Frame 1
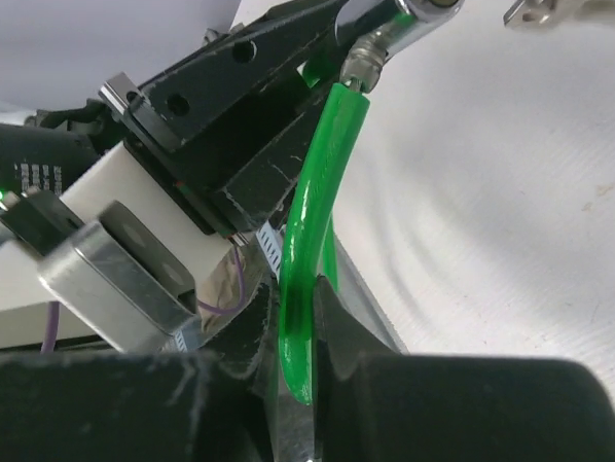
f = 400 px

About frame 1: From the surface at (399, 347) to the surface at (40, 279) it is 329 mm.
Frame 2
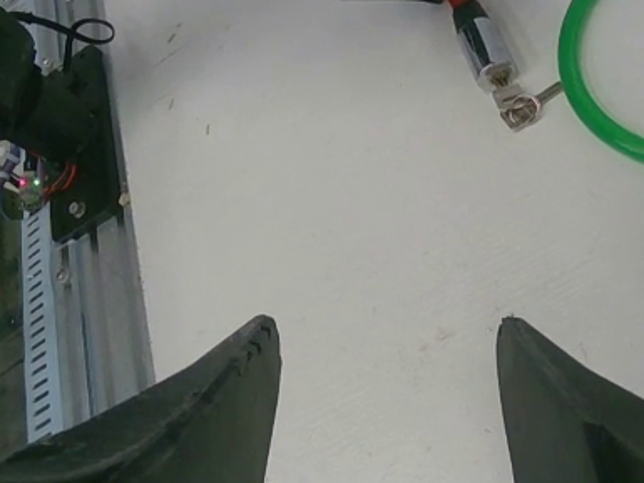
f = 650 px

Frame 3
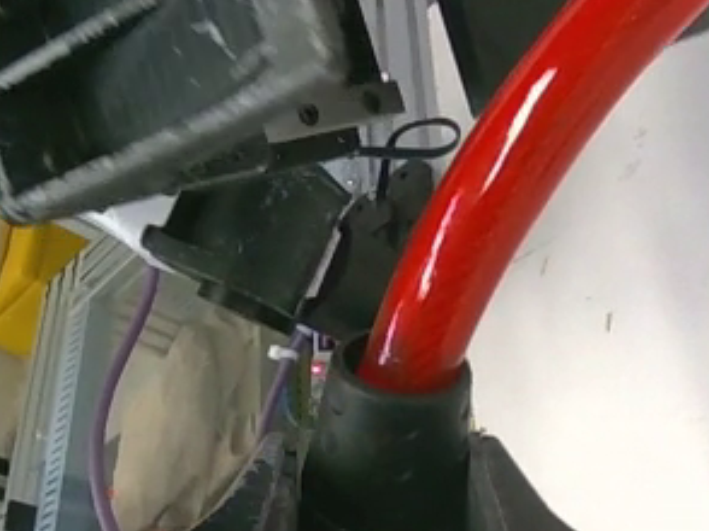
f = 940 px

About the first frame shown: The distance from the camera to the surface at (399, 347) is 377 mm.
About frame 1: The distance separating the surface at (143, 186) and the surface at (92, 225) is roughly 39 mm.
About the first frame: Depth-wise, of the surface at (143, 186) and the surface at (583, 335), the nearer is the surface at (143, 186).
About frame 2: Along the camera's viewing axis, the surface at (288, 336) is 417 mm out.
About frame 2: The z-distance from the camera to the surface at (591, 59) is 374 mm.
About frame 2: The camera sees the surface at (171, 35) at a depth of 596 mm.
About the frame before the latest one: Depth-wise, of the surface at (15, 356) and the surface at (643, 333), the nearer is the surface at (643, 333).
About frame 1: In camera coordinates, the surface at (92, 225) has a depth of 112 mm.
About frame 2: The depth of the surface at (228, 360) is 113 mm.
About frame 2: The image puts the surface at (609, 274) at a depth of 325 mm.
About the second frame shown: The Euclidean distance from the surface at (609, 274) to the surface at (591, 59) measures 136 mm.
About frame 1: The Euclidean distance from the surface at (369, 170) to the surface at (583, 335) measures 228 mm.
